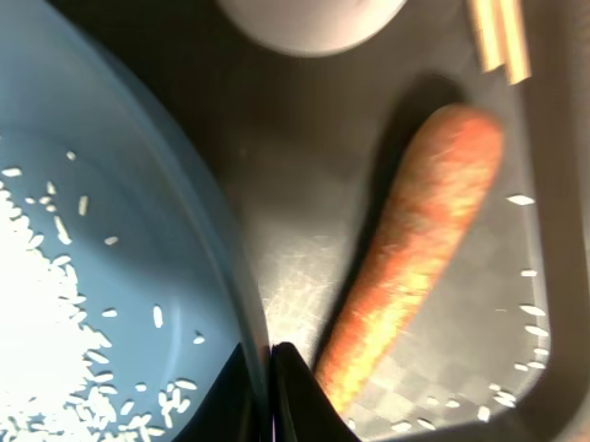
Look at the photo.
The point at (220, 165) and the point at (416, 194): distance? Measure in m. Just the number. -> 0.068
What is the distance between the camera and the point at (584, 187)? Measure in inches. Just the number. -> 5.7
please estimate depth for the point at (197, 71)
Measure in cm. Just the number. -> 13.7
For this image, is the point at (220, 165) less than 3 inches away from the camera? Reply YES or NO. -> NO
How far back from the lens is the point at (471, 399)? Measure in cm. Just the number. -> 17.2
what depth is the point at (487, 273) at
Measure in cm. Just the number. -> 16.0
